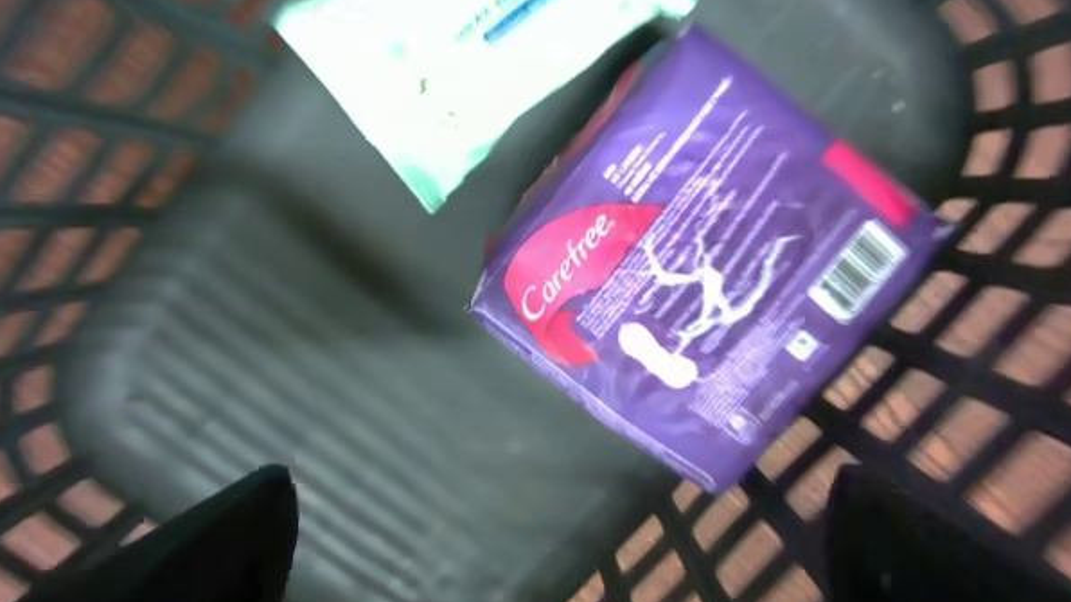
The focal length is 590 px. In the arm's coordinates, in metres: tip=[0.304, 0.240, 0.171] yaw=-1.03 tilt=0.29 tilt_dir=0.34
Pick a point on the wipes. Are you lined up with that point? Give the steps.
Wipes: at (484, 47)
Where the gripper would land: (528, 344)
Gap right in the picture ≈ -0.016 m
Gap up in the picture ≈ 0.102 m
Picture right, in the arm's axes = (cos(yaw), sin(yaw)) = (cos(-1.03), sin(-1.03)) = (0.515, -0.857)
Picture up, in the arm's axes = (-sin(yaw), cos(yaw)) = (0.857, 0.515)
Move = gap right × picture right + gap up × picture up = -0.016 × (0.515, -0.857) + 0.102 × (0.857, 0.515) = (0.079, 0.066) m
New position = tip + move = (0.304, 0.240) + (0.079, 0.066) = (0.383, 0.306) m
Distance to move = √(0.079² + 0.066²) = 0.103 m
Lined up (within 0.02 m)? 0.103 ≥ 0.02, so no
